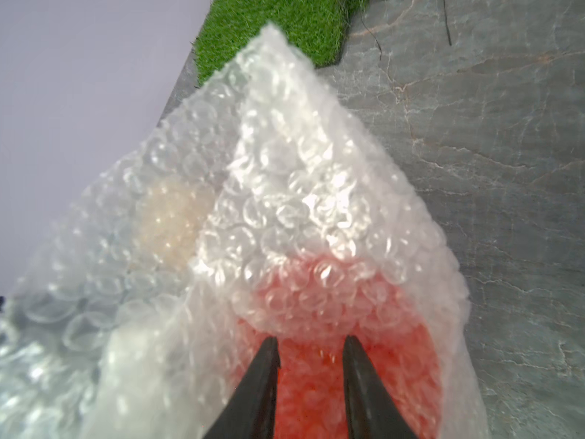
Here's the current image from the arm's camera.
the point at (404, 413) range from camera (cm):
9.0
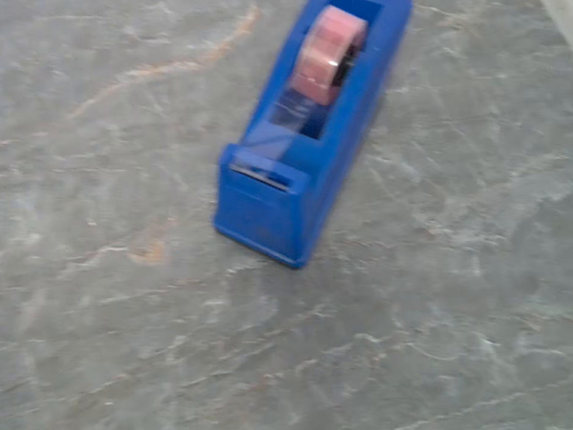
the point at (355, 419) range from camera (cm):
20.1
